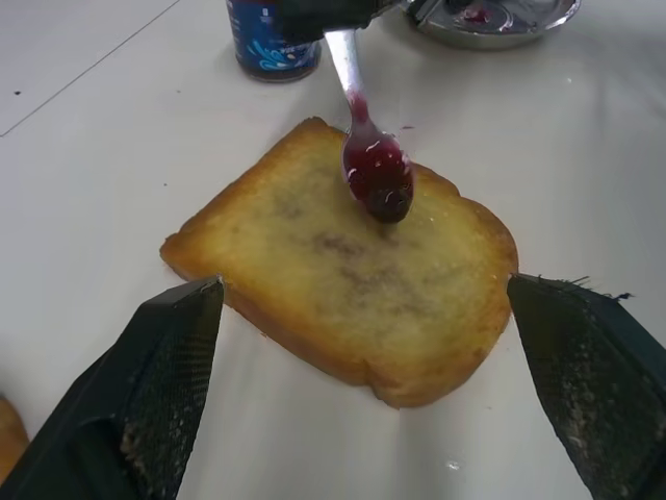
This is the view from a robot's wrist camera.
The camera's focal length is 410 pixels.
distance camera the point at (x=344, y=19)
Give it in cm.
15.3 cm
In this image, which is closer: the point at (x=405, y=286) or the point at (x=182, y=465)?
the point at (x=182, y=465)
Distance from the point at (x=405, y=286) to the point at (x=241, y=44), in cm?
19.8 cm
Report the depth difference of the point at (x=241, y=44) with respect to the point at (x=302, y=259). Give it in cm.
8.9 cm
I want to know how far the point at (x=566, y=386) is from the camera. Give it in cm.
7.9 cm
Find the distance between the point at (x=315, y=194) and the camera. Give it in cm.
19.5 cm
